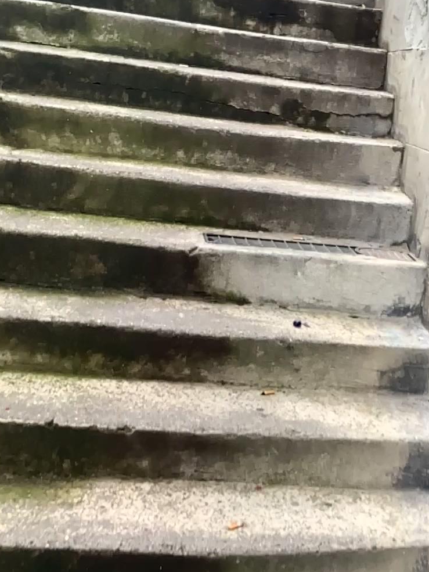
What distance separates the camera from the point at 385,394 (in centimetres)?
256

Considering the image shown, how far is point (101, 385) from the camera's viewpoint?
95.2 inches

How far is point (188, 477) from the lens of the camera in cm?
229

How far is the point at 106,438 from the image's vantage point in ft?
7.60

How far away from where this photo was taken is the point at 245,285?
2799 millimetres

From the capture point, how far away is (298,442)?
238 cm

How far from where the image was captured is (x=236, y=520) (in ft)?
7.01

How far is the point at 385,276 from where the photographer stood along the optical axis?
2862 millimetres

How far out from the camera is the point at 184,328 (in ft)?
8.53
